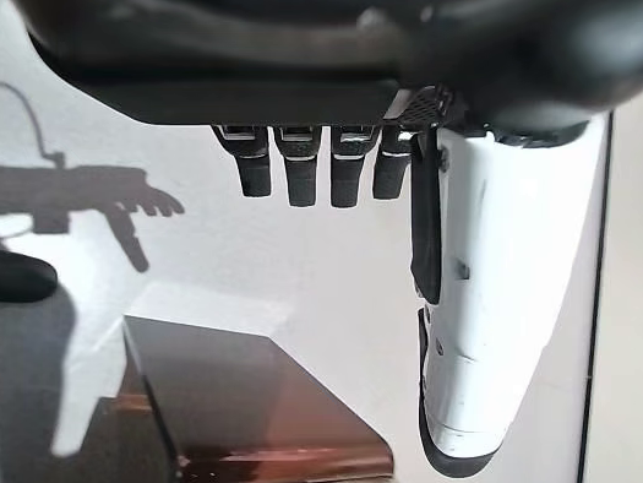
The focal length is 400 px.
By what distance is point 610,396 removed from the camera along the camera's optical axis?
5.390ft

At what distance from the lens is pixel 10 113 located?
58.3 centimetres

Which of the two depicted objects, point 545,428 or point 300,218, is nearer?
point 300,218

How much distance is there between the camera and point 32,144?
23.60 inches

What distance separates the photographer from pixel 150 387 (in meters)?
0.47

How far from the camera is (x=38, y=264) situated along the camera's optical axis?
600 mm

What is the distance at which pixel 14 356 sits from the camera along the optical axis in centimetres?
60.1

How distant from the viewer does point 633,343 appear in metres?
1.61

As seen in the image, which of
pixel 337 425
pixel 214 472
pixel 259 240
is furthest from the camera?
pixel 259 240

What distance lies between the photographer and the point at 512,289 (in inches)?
3.23

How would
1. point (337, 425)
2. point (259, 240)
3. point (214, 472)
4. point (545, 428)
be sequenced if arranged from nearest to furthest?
point (214, 472), point (337, 425), point (259, 240), point (545, 428)

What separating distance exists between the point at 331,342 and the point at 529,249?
87.8 centimetres

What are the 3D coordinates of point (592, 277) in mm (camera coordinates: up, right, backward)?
(-159, 1178, -1743)

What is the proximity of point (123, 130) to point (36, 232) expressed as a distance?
20.6 cm

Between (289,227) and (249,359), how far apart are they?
0.968 feet

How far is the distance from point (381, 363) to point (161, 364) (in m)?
0.62

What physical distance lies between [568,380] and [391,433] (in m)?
0.99

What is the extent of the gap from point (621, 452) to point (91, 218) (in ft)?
6.54

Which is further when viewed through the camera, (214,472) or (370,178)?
(370,178)

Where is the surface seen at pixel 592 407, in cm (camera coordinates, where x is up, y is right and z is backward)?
(-70.2, 114.1, -169.6)

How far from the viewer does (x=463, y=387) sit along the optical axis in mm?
101

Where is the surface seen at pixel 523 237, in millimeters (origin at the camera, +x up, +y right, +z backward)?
(1, 39, -77)
